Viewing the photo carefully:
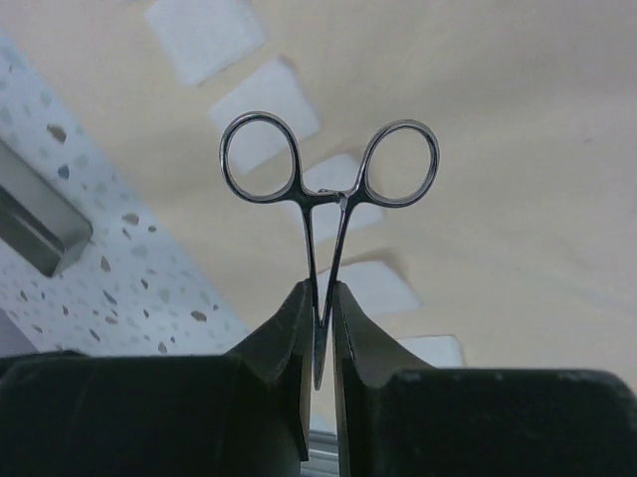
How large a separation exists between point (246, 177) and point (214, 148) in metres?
0.029

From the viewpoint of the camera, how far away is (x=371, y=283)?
0.283 m

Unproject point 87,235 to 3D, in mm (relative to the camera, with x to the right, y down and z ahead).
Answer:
(-231, -9, 374)

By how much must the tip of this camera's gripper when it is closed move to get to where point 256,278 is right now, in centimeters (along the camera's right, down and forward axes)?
(-5.7, 1.0, 17.7)

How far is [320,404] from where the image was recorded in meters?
0.395

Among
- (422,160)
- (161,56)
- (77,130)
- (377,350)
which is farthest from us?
(77,130)

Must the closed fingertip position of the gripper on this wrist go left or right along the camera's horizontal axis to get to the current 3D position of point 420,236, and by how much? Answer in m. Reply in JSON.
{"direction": "right", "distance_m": 0.061}

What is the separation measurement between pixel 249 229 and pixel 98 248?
0.195 meters

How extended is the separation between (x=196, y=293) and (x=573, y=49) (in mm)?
335

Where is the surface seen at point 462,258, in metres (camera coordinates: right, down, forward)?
(0.085, 0.009, 0.246)

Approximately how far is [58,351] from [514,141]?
2.125 feet

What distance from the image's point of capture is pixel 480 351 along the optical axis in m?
0.282

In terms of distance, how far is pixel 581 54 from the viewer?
170 millimetres

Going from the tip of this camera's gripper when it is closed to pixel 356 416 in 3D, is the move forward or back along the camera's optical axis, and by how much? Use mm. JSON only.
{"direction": "back", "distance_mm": 99}

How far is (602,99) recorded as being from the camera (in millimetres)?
176

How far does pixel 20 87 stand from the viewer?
0.306 meters

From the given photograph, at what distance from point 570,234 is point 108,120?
31.9cm

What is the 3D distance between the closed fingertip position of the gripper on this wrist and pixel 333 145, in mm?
116

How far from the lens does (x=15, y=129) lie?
1.104 feet

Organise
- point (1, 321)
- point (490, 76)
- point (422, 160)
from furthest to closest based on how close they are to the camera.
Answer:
point (1, 321), point (422, 160), point (490, 76)

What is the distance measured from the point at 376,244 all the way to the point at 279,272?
0.089 m

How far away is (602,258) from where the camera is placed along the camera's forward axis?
0.215 metres

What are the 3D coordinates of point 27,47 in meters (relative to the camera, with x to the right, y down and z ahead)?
(-0.217, -0.143, 0.281)

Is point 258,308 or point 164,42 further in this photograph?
point 258,308

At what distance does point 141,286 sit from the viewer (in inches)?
15.71

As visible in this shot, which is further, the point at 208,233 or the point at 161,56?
the point at 208,233
